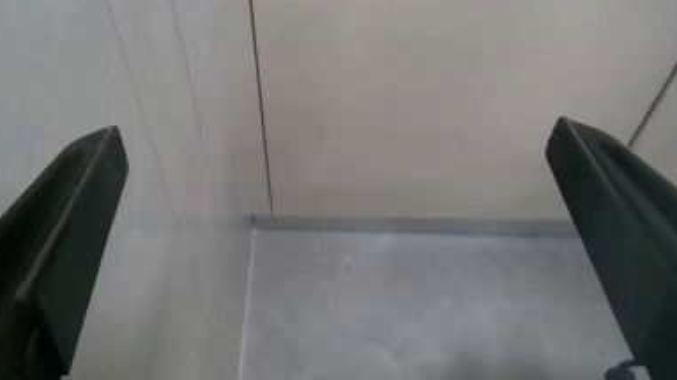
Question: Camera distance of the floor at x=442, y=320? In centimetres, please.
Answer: 75.8 centimetres

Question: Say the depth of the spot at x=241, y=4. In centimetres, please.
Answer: 47.5 centimetres

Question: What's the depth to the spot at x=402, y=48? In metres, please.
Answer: 0.523 metres

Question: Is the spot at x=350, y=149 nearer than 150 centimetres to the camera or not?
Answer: yes

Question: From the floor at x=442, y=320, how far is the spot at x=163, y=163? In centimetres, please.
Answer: 51.2 centimetres

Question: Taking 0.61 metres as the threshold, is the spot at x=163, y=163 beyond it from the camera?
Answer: no

